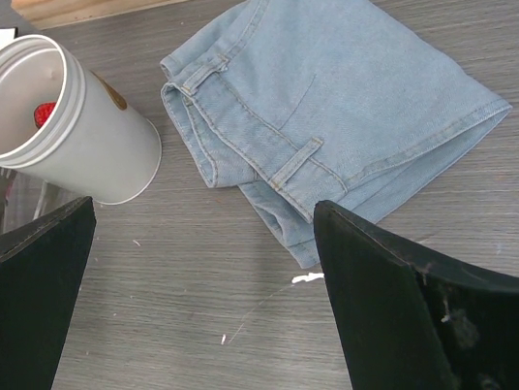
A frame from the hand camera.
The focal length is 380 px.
Is the denim cloth located at <304, 99> positioned on the right or on the left of the brown oval label located at <117, 98>, as seen in the image?
right
Is the denim cloth located at <304, 99> narrow enough for the fingers, given they open to 40 cm?
Yes.
